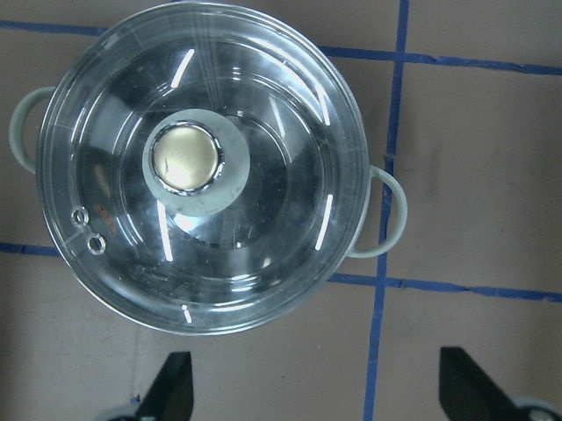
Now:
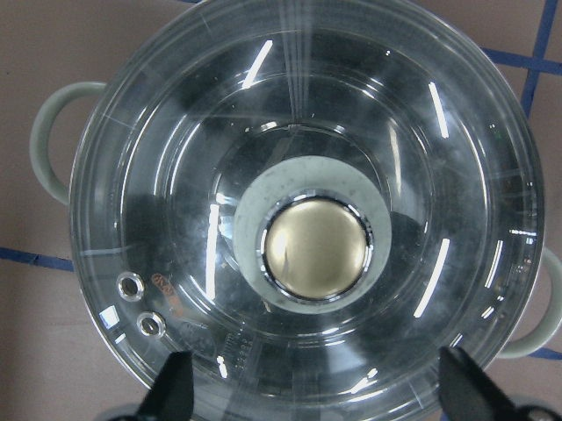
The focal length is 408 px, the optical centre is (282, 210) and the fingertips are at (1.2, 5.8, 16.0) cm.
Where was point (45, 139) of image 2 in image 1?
[19, 130]
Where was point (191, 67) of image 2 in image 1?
[124, 66]
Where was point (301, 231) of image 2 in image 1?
[175, 144]
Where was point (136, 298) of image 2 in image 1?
[84, 223]
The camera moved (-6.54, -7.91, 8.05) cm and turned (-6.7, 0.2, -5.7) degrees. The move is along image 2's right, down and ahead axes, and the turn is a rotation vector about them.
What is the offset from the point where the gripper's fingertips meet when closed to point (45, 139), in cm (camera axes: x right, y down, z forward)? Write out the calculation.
Match in image 1: (19, 130)
Lens distortion: small
Without the rotation = (19, 130) rotated by (6.7, -0.2, 5.7) degrees = (20, 52)
Shift in y = 52 - 139 = -87 px
Pixels from centre = 52 - 210 = -158 px
Depth = (focal length * move down - pixels from centre * move ahead) / shift = (408 * (-7.91) - (-158) * 8.05) / (-87) = (-3227.28 - (-1271.9)) / (-87) = -1955.38 / (-87) = 22.5 cm
Right of the camera = (x - centre x) * depth / focal length = (45 - 282) * 22.5 / 408 = -13.1 cm
Down from the camera = (y - centre y) * depth / focal length = (139 - 210) * 22.5 / 408 = -3.9 cm
From the fingertips = (right, down, depth) - fingertips = (-13.1, -3.9, 22.5) - (1.2, 5.8, 16.0) = (-14.3, -9.7, 6.5) cm
Would the fingertips close on that exact spot? no
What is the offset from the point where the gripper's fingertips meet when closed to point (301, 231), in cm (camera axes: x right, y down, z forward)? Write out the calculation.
Match in image 1: (175, 144)
Lens distortion: small
Without the rotation = (175, 144) rotated by (6.7, -0.2, 5.7) degrees = (180, 83)
Shift in y = 83 - 231 = -148 px
Pixels from centre = 83 - 210 = -127 px
Depth = (focal length * move down - pixels from centre * move ahead) / shift = (408 * (-7.91) - (-127) * 8.05) / (-148) = (-3227.28 - (-1022.35)) / (-148) = -2204.93 / (-148) = 14.9 cm
Right of the camera = (x - centre x) * depth / focal length = (301 - 282) * 14.9 / 408 = 0.7 cm
Down from the camera = (y - centre y) * depth / focal length = (231 - 210) * 14.9 / 408 = 0.8 cm
From the fingertips = (right, down, depth) - fingertips = (0.7, 0.8, 14.9) - (1.2, 5.8, 16.0) = (-0.5, -5.0, -1.1) cm
Would the fingertips close on that exact spot? no
